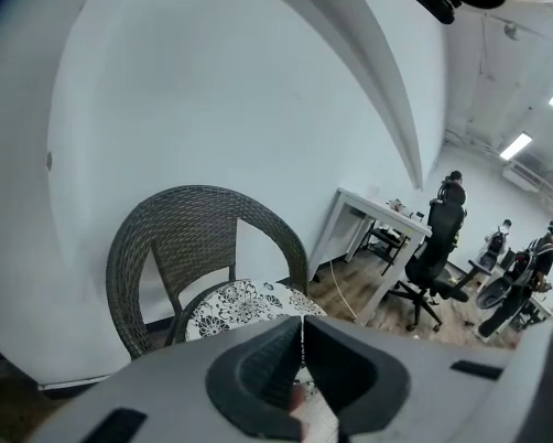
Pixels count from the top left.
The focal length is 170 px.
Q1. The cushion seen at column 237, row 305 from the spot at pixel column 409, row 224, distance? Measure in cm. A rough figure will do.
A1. 87

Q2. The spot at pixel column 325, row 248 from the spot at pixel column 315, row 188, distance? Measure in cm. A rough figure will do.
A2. 48

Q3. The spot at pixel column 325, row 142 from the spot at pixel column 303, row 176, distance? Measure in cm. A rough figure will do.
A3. 20

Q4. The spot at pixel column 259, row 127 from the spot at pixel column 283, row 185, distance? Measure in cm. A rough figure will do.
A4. 26

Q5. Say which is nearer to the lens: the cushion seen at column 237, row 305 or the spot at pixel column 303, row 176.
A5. cushion seen at column 237, row 305

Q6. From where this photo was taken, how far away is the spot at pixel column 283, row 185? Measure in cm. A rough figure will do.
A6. 71

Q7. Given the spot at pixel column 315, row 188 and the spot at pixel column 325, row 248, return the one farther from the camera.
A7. spot at pixel column 325, row 248

